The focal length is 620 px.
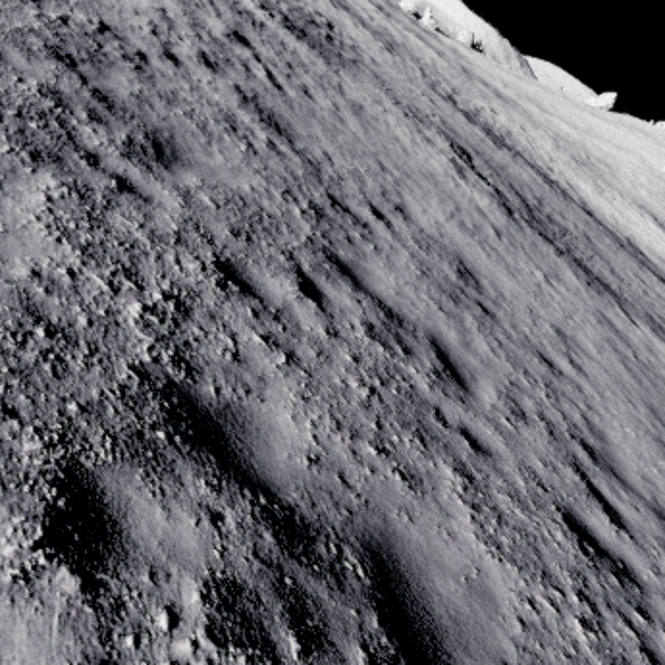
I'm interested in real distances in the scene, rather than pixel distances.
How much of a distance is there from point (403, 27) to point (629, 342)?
173 ft

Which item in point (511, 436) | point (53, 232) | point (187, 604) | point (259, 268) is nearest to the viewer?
point (187, 604)

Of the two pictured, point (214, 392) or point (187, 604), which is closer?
point (187, 604)

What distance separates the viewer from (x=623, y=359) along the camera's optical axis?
12.7 meters

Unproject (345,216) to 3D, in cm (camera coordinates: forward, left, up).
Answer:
(922, -20, 166)

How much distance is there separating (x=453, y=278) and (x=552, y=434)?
11.3 ft

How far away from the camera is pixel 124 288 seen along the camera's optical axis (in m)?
4.62

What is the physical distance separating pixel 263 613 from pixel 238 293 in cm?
316

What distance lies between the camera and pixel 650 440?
377 inches

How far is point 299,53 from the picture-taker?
17.9 m

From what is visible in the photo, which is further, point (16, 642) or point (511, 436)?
point (511, 436)

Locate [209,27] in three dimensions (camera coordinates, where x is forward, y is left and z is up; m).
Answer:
(13.51, 2.58, 6.31)

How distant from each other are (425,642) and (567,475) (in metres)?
3.86

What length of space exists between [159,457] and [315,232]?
5035mm

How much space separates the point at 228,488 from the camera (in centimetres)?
356

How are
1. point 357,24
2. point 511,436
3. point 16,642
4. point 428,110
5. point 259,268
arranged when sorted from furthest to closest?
point 357,24, point 428,110, point 511,436, point 259,268, point 16,642

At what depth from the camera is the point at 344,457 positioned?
454 cm

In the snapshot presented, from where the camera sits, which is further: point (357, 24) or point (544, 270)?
point (357, 24)

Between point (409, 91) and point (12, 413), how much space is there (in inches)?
1051

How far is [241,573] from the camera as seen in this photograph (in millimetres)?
3102

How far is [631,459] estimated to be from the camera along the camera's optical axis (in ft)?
27.5

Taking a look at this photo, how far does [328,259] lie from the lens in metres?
7.58

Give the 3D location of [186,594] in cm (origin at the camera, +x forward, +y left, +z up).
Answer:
(281, 69, -124)
